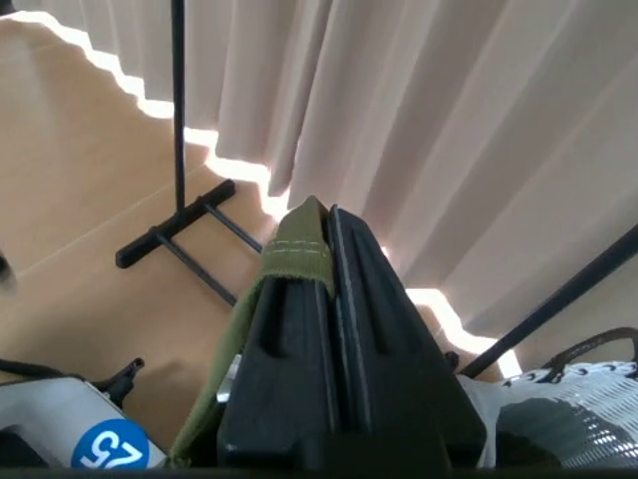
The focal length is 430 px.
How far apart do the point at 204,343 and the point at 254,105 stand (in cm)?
59.6

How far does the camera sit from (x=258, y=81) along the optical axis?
1044 mm

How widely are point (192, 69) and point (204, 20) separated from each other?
0.15 metres

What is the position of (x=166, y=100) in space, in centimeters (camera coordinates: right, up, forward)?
(-46.9, 42.7, 131.0)

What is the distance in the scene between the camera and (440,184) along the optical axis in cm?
89.8

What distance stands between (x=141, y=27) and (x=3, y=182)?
55.7cm

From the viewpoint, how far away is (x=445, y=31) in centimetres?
72.6

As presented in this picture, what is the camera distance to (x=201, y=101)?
122.1 cm

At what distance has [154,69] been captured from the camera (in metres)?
1.24

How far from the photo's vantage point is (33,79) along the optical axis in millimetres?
1323

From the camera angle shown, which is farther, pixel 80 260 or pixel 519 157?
pixel 80 260

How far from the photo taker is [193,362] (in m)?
0.89

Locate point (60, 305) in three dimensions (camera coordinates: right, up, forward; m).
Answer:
(-0.563, -0.144, 0.906)

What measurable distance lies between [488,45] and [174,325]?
800 millimetres

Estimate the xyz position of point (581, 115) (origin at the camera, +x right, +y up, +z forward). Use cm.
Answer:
(39.7, 18.8, 67.8)

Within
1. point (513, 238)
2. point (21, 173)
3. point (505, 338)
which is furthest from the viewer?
point (21, 173)

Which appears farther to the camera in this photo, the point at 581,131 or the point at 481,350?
the point at 481,350

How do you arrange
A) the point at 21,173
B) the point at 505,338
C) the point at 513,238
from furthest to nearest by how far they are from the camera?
1. the point at 21,173
2. the point at 513,238
3. the point at 505,338

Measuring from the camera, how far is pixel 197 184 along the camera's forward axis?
1.21 m

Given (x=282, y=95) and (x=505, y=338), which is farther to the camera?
(x=282, y=95)

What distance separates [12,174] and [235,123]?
2.036 feet

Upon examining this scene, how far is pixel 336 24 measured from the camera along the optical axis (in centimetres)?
82.5

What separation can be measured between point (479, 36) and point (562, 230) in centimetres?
36.9
